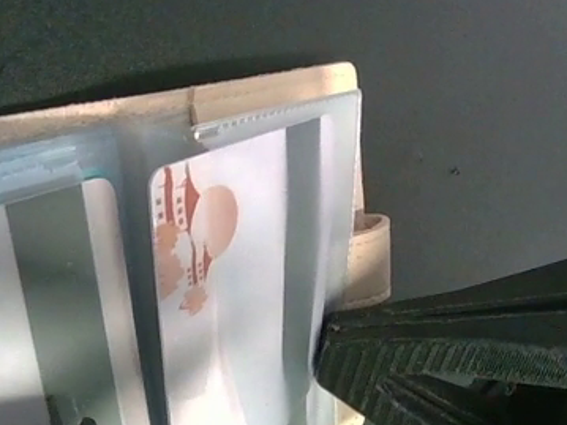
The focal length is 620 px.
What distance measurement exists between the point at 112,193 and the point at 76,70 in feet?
0.07

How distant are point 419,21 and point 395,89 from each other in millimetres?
25

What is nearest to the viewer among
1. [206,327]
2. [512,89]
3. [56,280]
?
[56,280]

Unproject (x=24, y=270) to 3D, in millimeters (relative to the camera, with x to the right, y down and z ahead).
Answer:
(-36, 8, 84)

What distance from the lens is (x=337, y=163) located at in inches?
5.53

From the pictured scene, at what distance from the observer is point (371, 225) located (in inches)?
6.50

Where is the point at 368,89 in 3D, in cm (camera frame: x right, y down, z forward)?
(2.3, -3.3, 17.3)

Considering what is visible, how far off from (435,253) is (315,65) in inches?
3.85

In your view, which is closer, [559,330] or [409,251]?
[559,330]

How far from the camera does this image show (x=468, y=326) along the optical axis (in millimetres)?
140

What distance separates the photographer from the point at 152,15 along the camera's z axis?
0.365ft

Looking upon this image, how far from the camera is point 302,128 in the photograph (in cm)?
12.7

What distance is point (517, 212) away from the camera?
0.938ft

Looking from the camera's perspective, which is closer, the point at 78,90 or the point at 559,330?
the point at 78,90

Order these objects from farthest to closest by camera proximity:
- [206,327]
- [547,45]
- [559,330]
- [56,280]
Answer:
[547,45] → [559,330] → [206,327] → [56,280]

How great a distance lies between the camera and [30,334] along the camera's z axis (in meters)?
0.09

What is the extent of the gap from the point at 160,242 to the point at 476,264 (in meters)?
0.18

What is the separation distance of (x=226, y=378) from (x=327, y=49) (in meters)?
0.08

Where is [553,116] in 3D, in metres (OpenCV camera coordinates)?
(0.133, -0.047, 0.317)

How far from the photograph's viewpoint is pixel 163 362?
104 millimetres

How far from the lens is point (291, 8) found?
14.3 centimetres

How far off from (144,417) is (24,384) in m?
0.03

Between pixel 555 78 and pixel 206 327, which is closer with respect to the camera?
pixel 206 327
